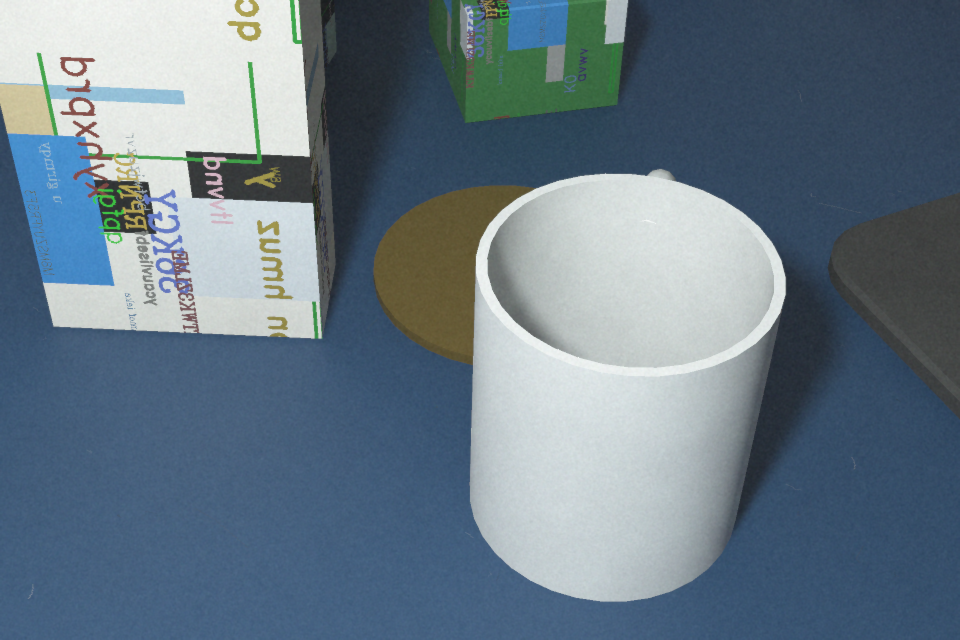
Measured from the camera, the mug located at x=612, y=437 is 0.374 m away.
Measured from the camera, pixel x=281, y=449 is 0.460 m away.
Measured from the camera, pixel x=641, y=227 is 0.427 m away.
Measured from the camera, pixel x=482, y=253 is 0.391 m away.
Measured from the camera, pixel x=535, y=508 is 0.403 m away.
